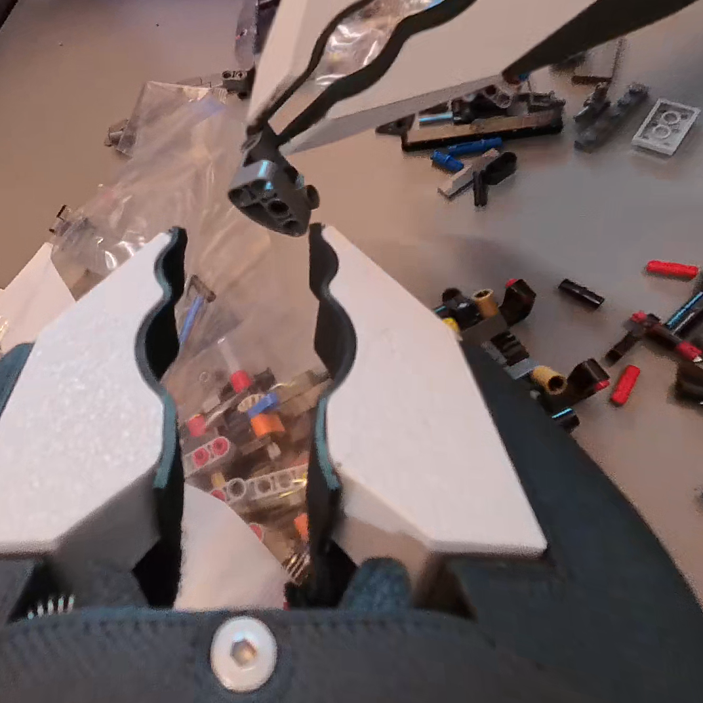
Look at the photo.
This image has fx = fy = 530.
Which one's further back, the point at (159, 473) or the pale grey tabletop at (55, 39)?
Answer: the pale grey tabletop at (55, 39)
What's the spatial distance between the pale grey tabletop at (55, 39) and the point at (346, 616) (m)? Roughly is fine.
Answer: 0.45 m
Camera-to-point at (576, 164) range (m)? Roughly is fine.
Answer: 0.25 m
